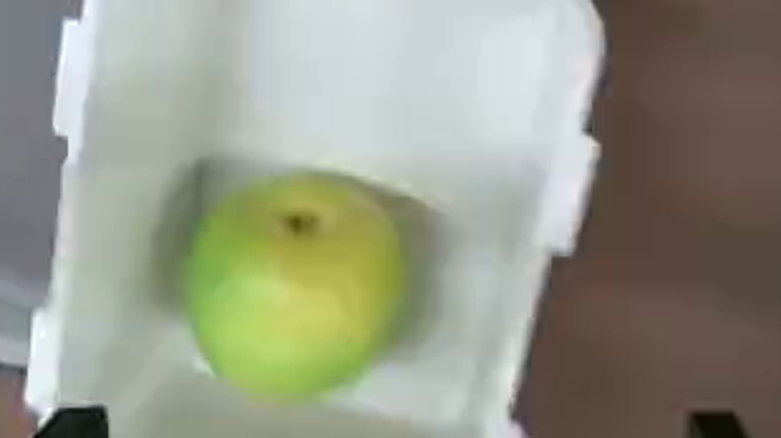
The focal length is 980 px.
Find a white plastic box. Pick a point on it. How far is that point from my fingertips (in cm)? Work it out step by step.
Where the fingertips would meet: at (403, 426), depth ≈ 15.6 cm
White plastic box: at (253, 39), depth ≈ 38.7 cm
Forward = object depth - fingertip depth = 38.7 - 15.6 = 23.1 cm
Right of the fingertips ≈ -7.2 cm
Down from the fingertips ≈ -7.9 cm
Distance = sqrt(forward^2 + right^2 + down^2) = sqrt(23.1^2 + (-7.2)^2 + (-7.9)^2) = 25.5 cm
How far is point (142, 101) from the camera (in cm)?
33.1
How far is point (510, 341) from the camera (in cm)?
29.9
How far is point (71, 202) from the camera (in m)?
0.30
